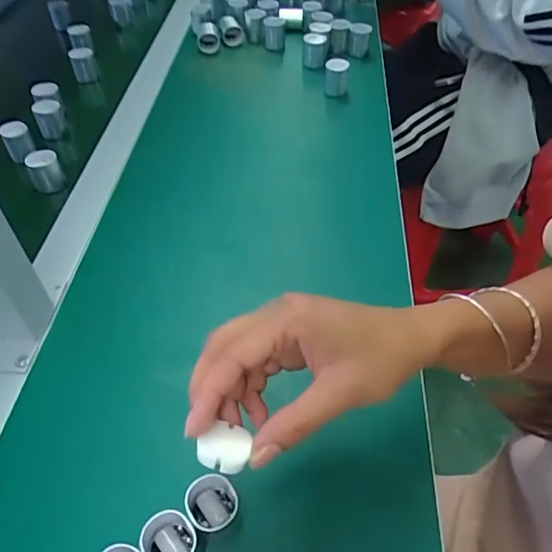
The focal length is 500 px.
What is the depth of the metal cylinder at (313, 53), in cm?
69.9
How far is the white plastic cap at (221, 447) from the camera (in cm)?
24.7
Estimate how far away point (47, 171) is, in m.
0.515
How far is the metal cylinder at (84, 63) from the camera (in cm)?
70.1
